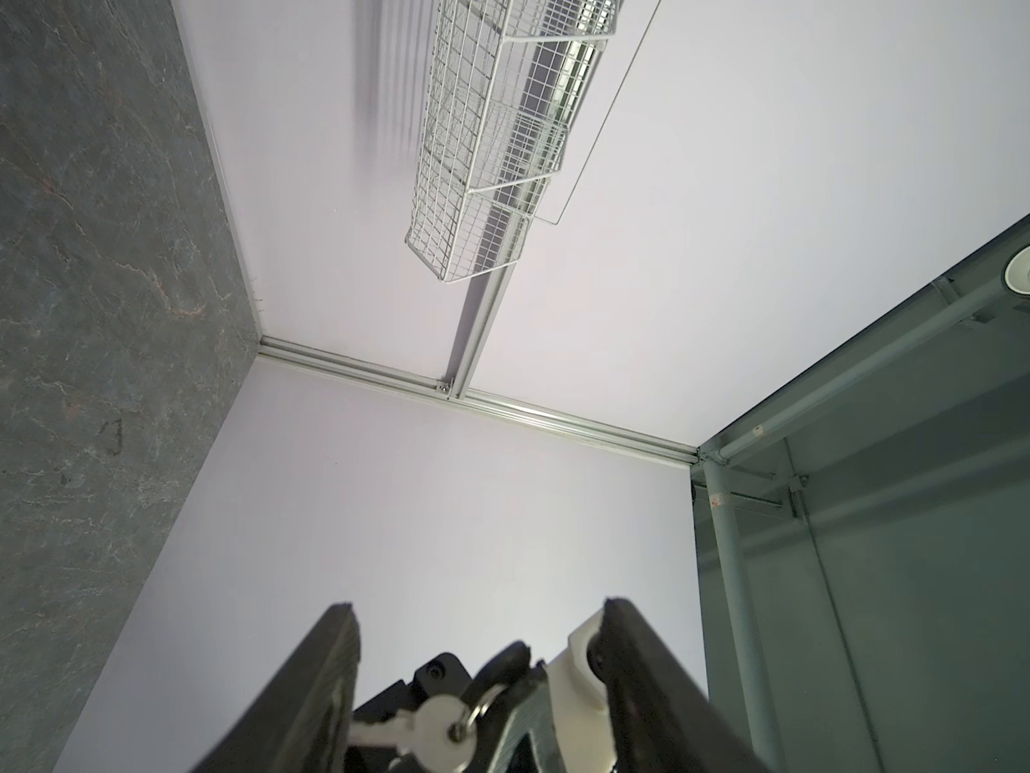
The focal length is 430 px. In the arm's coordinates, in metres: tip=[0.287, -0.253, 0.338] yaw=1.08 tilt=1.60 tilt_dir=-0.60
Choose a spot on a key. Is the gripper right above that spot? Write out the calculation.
Key: at (441, 726)
Where the gripper would land: left of the image
Gap right in the image ~ -0.027 m (measured in the arm's xy plane; from this camera angle, the point appears right of the landing spot)
Gap up in the image ~ 0.007 m
Image right, in the arm's axes = (cos(yaw), sin(yaw)) = (cos(1.08), sin(1.08)) = (0.471, 0.882)
Image up, in the arm's axes = (-sin(yaw), cos(yaw)) = (-0.882, 0.471)
Move = gap right * image right + gap up * image up = -0.027 * (0.471, 0.882) + 0.007 * (-0.882, 0.471) = (-0.019, -0.021) m
Goal = tip + move = (0.287, -0.253) + (-0.019, -0.021) = (0.268, -0.274) m
Length of the move = sqrt((-0.019)**2 + (-0.021)**2) = 0.028 m
Lined up (within 0.02 m)? 0.028 >= 0.02, so no
